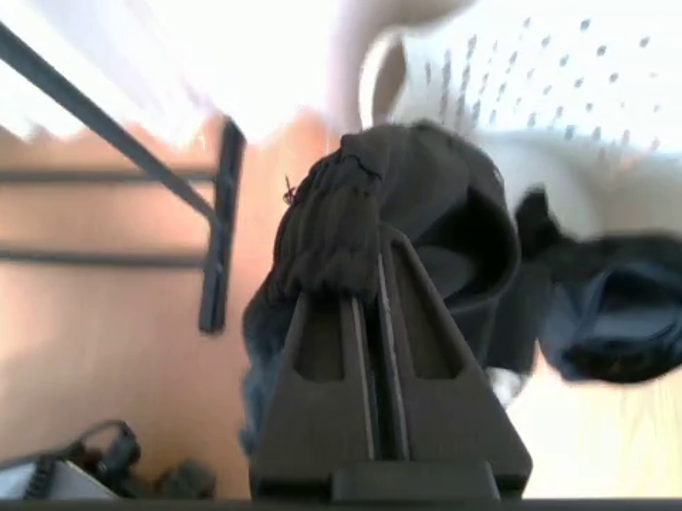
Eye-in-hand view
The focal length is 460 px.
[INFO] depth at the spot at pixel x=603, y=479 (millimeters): 717
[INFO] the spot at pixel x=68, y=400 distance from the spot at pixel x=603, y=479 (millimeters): 907
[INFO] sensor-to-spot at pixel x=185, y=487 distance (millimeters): 719
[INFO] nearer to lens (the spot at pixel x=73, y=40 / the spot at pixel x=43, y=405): spot at pixel x=73, y=40
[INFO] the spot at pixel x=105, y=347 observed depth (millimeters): 837
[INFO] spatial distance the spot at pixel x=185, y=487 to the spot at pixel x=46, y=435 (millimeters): 305
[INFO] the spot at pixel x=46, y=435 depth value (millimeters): 810
